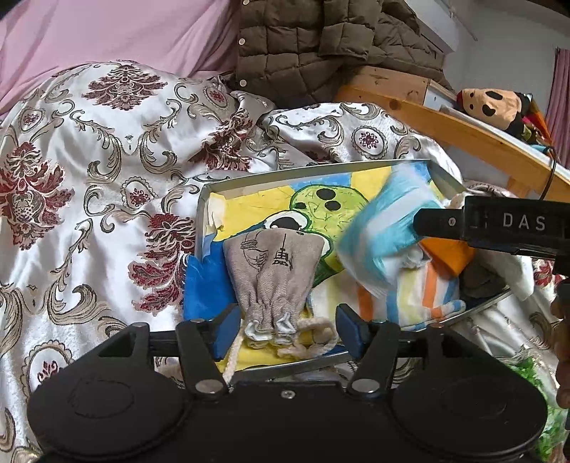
far object the spot at (441, 261) vs the spot at (214, 91) - The spot at (214, 91).
nearer the camera, the spot at (477, 293) or the spot at (434, 165) - The spot at (477, 293).
the spot at (289, 252) depth estimate - 25 centimetres.
depth at the spot at (280, 290) - 21 centimetres.
sensor-to-spot at (457, 295) distance - 22 centimetres.
